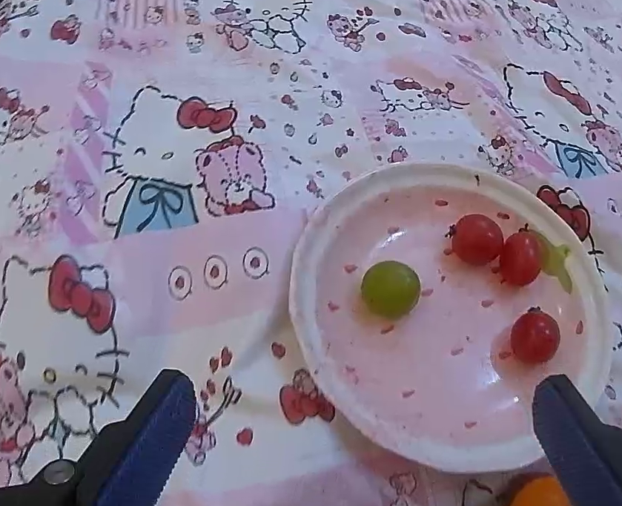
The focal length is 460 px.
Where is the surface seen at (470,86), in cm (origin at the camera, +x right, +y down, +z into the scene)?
(13.5, -14.5, 35.9)

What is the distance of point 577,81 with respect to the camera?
0.381 m

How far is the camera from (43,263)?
23.1 cm

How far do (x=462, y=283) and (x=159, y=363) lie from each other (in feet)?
0.618

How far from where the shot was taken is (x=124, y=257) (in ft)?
0.818

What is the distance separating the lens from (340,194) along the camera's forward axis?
0.276 metres

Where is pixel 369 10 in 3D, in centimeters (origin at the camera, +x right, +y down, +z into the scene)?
(5.4, -24.6, 41.5)

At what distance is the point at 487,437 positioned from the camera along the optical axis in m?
0.216

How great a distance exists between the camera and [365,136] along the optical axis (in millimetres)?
318

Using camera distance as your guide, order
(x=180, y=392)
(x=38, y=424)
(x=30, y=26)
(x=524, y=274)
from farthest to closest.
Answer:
(x=30, y=26)
(x=524, y=274)
(x=38, y=424)
(x=180, y=392)

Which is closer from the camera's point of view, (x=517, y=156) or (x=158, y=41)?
(x=517, y=156)

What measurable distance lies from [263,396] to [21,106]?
0.868 ft

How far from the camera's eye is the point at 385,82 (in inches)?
14.15

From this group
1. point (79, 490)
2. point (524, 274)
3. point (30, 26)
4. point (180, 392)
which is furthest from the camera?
point (30, 26)

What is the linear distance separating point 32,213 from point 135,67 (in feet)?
0.504

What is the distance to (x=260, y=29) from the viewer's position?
1.251 feet

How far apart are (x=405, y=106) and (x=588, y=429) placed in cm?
30.9

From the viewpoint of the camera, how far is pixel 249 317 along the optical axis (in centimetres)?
24.4

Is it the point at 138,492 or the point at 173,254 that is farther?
the point at 173,254

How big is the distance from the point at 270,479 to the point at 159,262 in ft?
0.438

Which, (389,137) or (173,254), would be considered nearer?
(173,254)

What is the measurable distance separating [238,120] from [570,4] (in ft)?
1.625

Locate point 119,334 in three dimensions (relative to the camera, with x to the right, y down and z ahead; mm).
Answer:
(-104, 43, 230)
